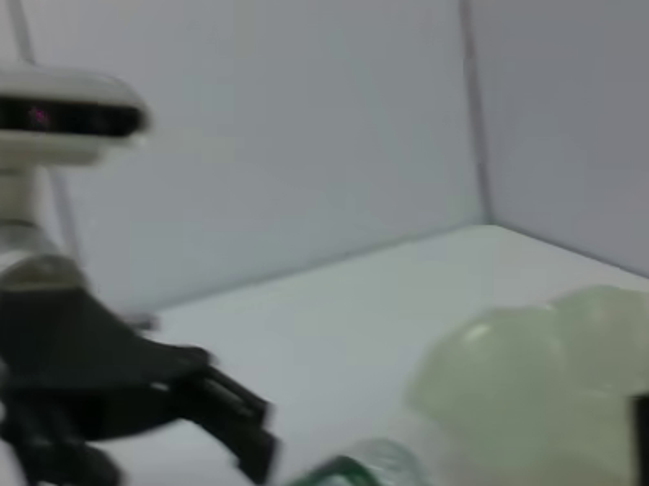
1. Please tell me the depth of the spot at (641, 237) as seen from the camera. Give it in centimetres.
76.9
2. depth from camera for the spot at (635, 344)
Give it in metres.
0.595
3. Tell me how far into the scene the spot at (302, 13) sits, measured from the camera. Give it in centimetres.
89.4
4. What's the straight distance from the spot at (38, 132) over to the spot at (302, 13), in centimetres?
48.6
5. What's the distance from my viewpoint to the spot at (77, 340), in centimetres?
44.0
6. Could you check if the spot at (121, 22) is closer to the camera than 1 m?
yes
